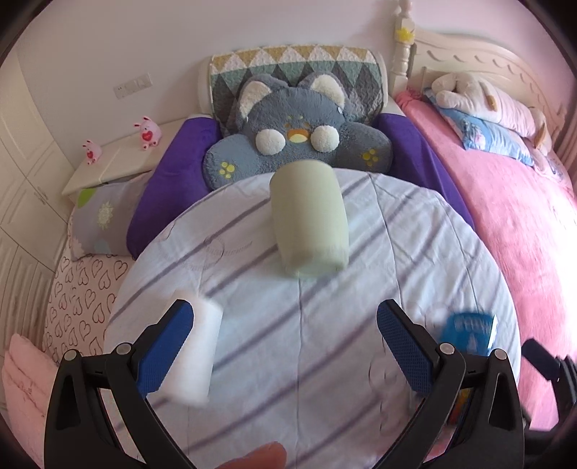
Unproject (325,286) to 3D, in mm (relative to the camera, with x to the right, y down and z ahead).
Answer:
(43, 51, 224)

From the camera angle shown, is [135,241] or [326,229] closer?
[326,229]

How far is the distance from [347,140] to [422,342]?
2.331 ft

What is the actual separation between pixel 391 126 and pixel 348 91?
0.209 metres

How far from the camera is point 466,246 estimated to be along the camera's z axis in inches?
8.94

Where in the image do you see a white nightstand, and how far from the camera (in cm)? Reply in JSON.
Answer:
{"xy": [115, 162], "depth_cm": 87.5}

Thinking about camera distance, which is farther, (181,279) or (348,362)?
(181,279)

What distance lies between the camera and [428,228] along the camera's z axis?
247 millimetres

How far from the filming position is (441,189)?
456 millimetres

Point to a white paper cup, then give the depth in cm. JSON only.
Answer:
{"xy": [196, 353], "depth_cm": 15.1}

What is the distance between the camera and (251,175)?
0.730m

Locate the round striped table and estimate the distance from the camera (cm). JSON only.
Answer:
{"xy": [306, 360], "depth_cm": 18.5}

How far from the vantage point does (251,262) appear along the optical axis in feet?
0.803

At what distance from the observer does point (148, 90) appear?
31.78 inches

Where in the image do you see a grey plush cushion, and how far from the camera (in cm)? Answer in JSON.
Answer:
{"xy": [295, 140], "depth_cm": 67.9}

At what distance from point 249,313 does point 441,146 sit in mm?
799

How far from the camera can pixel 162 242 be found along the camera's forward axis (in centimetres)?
27.0

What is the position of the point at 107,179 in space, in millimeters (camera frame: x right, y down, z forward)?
(-879, -289, 823)

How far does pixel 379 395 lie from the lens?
15.7 centimetres

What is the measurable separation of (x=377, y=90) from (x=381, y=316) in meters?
0.887

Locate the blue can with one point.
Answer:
(468,332)

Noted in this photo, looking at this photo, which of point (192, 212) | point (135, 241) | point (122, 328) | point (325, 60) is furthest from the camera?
point (325, 60)

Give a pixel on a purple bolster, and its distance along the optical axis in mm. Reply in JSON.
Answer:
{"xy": [169, 202], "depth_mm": 532}
